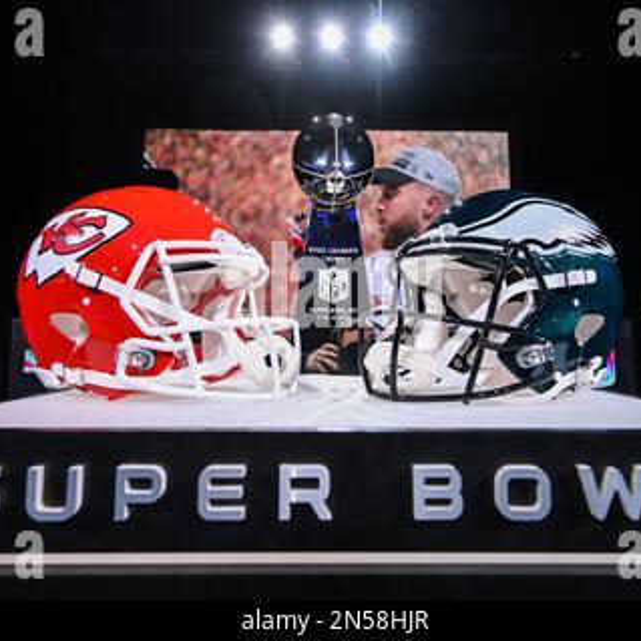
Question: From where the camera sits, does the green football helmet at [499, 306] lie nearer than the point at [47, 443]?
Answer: No

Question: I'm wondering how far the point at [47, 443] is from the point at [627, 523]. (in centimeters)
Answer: 50.3 centimeters

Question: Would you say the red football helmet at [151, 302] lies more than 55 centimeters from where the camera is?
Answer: Yes

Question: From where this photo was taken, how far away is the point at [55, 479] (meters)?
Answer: 0.815 meters

